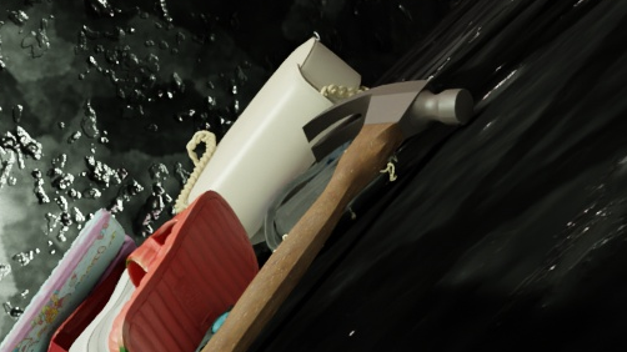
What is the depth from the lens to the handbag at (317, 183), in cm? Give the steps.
Edges: (263, 236), (392, 159)
Physical span across the view ≈ 11.8 cm
Span in the image = √((392 − 263)² + (236 − 159)²) = 150 px
Focal length ≈ 1150 px
Depth = focal length × physical span ÷ span in the image = 1150 × 11.8 ÷ 150 = 90.5 cm
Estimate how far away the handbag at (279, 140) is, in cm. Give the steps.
Edges: (175, 209), (359, 75)
Physical span across the view ≈ 22.7 cm
Span in the image = √((359 − 175)² + (209 − 75)²) = 228 px
Depth = focal length × physical span ÷ span in the image = 1150 × 22.7 ÷ 228 = 114.5 cm
